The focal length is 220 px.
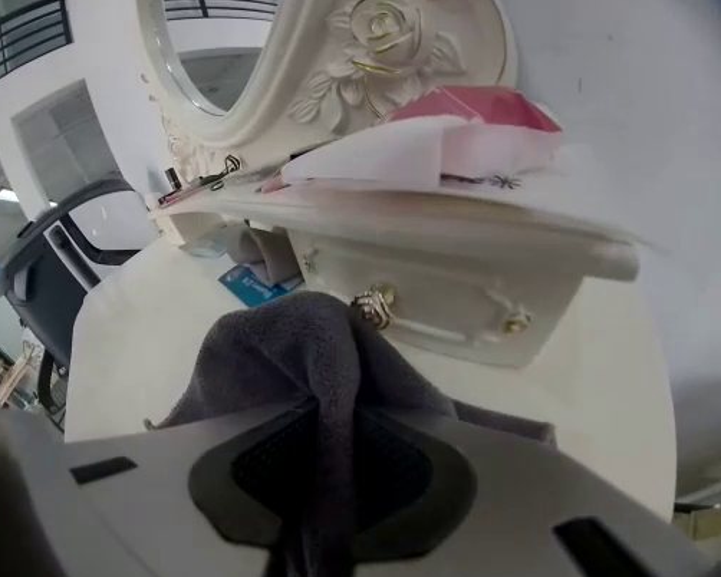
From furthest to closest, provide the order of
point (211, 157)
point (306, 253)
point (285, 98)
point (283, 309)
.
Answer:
point (211, 157) → point (285, 98) → point (306, 253) → point (283, 309)

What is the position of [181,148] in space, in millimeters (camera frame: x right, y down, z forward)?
(-371, -307, 327)

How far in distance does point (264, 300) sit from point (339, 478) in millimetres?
149

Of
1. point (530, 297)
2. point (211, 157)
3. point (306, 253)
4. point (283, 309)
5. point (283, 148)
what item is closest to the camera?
point (530, 297)

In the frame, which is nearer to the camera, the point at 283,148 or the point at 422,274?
the point at 422,274

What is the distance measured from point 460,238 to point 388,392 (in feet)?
0.246

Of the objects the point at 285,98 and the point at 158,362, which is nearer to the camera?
the point at 158,362

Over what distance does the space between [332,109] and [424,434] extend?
0.253 m

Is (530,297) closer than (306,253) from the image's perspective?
Yes

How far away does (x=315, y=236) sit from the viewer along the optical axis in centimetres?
12.4

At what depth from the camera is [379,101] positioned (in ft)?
0.486

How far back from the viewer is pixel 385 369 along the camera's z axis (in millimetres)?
102

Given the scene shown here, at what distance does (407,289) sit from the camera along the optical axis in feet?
0.338

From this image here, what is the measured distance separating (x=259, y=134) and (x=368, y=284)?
0.869ft

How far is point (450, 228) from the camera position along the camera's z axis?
0.209ft

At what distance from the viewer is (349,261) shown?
4.55 inches

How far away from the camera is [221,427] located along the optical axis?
61 mm

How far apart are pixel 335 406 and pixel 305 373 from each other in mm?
21

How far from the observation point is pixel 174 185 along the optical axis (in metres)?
0.390

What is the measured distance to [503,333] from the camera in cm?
9.3

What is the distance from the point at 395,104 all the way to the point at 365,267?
0.470 ft

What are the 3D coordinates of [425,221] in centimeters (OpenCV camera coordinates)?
(2.0, -2.1, 6.5)

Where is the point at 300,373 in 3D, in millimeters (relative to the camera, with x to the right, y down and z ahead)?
(-28, 42, 98)
